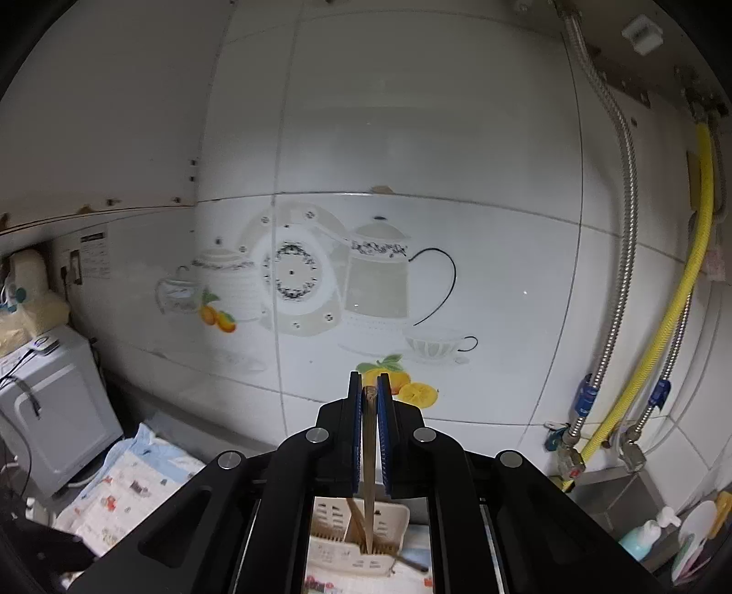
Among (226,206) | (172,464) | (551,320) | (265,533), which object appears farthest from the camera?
(172,464)

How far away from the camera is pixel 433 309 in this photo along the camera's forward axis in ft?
0.920

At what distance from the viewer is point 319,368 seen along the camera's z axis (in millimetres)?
330

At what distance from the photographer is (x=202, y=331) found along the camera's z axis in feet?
1.164

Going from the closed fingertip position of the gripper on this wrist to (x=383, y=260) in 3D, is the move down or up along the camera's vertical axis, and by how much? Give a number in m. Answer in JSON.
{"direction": "up", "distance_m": 0.086}

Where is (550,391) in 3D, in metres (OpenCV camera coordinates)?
(0.225, 0.098, 0.279)

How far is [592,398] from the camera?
0.230 meters

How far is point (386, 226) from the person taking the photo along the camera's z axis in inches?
10.46

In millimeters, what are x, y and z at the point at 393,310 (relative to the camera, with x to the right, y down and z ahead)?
(29, 0, 290)

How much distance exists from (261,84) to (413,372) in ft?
1.279

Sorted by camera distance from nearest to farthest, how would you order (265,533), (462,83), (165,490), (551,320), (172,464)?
(265,533), (462,83), (551,320), (165,490), (172,464)

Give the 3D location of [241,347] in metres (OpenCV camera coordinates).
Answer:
(-0.164, 0.048, 0.346)

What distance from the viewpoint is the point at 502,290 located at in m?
0.260

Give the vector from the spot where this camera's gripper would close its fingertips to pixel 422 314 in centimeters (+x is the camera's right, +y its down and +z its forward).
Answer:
(5.8, -3.3, 15.6)

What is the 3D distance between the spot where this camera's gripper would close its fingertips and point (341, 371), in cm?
20.0

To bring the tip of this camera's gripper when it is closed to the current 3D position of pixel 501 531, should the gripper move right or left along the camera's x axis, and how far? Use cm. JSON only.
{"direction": "right", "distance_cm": 3.3}

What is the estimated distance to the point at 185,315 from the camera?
0.353m

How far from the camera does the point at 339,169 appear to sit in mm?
257

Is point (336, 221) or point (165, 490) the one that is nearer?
point (336, 221)

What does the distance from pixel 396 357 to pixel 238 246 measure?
0.224 metres

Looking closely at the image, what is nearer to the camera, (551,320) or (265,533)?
(265,533)

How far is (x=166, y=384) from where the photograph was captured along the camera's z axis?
0.419m

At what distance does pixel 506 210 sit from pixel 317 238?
19.4 centimetres

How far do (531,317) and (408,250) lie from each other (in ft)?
0.487

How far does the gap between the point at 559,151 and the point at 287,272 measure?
1.066ft

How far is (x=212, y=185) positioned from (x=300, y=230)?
140 mm

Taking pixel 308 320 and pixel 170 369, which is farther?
pixel 170 369
